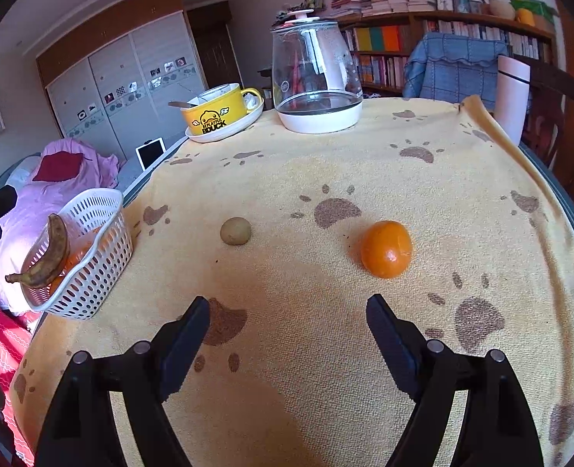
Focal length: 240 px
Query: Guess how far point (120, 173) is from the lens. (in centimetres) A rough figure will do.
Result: 172 centimeters
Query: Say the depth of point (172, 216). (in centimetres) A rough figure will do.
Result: 28 centimeters
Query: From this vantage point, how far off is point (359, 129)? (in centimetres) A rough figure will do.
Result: 34 centimeters
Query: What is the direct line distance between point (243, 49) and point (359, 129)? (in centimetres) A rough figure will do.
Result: 480 centimeters
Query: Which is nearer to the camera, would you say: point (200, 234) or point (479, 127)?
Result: Point (200, 234)
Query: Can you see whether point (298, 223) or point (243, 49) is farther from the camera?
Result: Point (243, 49)
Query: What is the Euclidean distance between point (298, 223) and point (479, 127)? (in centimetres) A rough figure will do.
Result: 38 centimeters
